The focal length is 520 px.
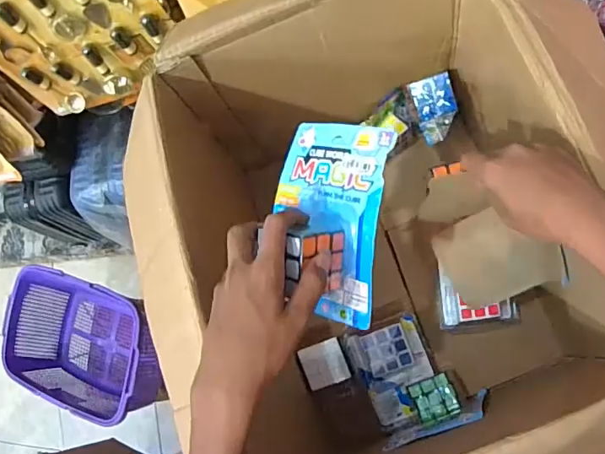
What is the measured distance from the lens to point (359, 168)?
421 mm

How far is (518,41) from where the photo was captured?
1.412 ft

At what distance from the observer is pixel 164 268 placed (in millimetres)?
474

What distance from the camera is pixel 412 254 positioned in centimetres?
69.8

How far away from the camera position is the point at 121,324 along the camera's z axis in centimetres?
129.7

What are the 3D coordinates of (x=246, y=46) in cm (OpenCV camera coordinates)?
(-6.4, -18.8, 52.6)

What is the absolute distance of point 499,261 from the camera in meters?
0.585

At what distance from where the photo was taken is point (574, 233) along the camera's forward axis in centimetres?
32.6

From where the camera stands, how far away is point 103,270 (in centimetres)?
161.2

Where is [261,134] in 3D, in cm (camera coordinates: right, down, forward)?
(-6.0, -13.0, 72.9)

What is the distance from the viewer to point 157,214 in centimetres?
47.5
